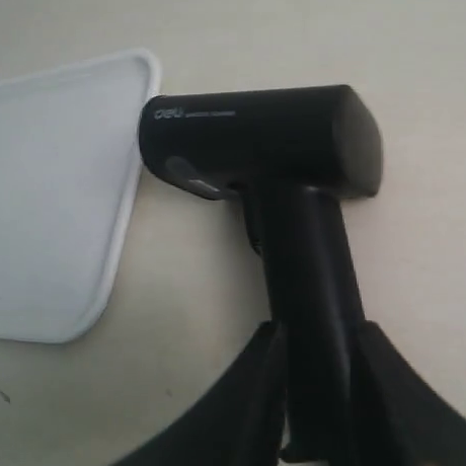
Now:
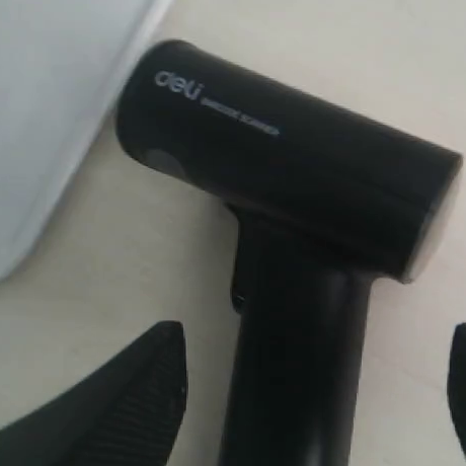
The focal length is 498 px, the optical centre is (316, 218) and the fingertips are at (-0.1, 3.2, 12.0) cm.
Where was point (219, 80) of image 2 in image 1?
[192, 101]
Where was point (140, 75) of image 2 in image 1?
[144, 118]
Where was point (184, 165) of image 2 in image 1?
[191, 161]
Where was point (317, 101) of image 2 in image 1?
[253, 92]
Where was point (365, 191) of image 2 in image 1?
[295, 123]
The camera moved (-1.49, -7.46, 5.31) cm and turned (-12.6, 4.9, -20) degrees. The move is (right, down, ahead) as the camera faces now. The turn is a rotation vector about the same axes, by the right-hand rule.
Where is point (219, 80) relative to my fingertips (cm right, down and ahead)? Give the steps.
Match in image 1: (192, 101)
Lens distortion: small
With the camera's turn undone = (192, 101) rotated by (12.6, -4.9, 20) degrees = (207, -74)
Disparity in y = -74 - 80 = -154 px
Pixels from centre = -74 - 218 = -292 px
Depth = (focal length * move down - pixels from centre * move ahead) / disparity = (498 * (-7.46) - (-292) * 5.31) / (-154) = (-3715.08 - (-1550.52)) / (-154) = -2164.56 / (-154) = 14.1 cm
Right of the camera = (x - centre x) * depth / focal length = (219 - 316) * 14.1 / 498 = -2.7 cm
Down from the camera = (y - centre y) * depth / focal length = (80 - 218) * 14.1 / 498 = -3.9 cm
From the fingertips = (right, down, depth) - fingertips = (-2.7, -3.9, 14.1) - (-0.1, 3.2, 12.0) = (-2.6, -7.1, 2.1) cm
Would the fingertips close on that exact spot? no
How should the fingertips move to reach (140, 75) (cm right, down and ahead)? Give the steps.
Match in image 1: (144, 118)
Lens distortion: small
With the camera's turn undone = (144, 118) rotated by (12.6, -4.9, 20) degrees = (149, -76)
Disparity in y = -76 - 75 = -151 px
Pixels from centre = -76 - 218 = -294 px
Depth = (focal length * move down - pixels from centre * move ahead) / disparity = (498 * (-7.46) - (-294) * 5.31) / (-151) = (-3715.08 - (-1561.14)) / (-151) = -2153.94 / (-151) = 14.3 cm
Right of the camera = (x - centre x) * depth / focal length = (140 - 316) * 14.3 / 498 = -5.1 cm
Down from the camera = (y - centre y) * depth / focal length = (75 - 218) * 14.3 / 498 = -4.1 cm
From the fingertips = (right, down, depth) - fingertips = (-5.1, -4.1, 14.3) - (-0.1, 3.2, 12.0) = (-5.0, -7.3, 2.3) cm
Would the fingertips close on that exact spot? no
